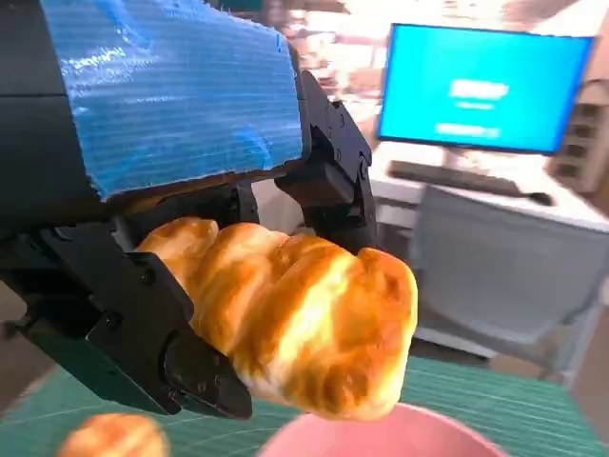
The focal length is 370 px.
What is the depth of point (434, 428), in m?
0.288
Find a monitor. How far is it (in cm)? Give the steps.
Position in the image: (466, 88)
Endpoints: (386, 81), (575, 96)
Apparent size = √((575 - 386)² + (96 - 81)²) = 190 px
Actual size ≈ 53.0 cm
Distance = focal length × actual size / apparent size = 370 × 53.0 / 190 = 103.2 cm
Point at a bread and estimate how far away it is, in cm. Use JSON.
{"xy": [107, 435], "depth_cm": 28.5}
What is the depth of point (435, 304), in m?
1.057
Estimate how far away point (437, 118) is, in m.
1.104
